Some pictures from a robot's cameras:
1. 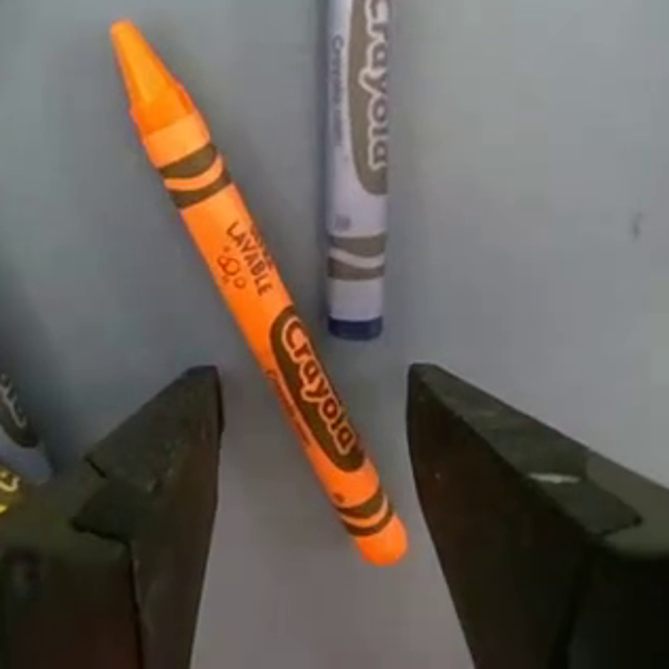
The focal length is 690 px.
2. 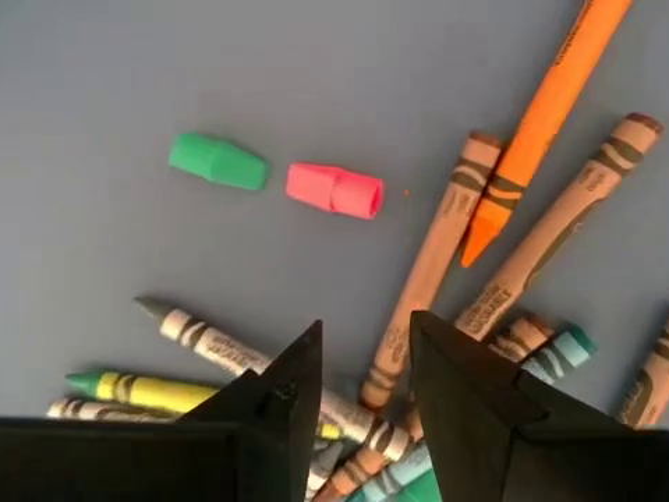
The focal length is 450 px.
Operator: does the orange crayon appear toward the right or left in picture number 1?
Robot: left
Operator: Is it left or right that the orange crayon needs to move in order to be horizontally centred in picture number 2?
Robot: left
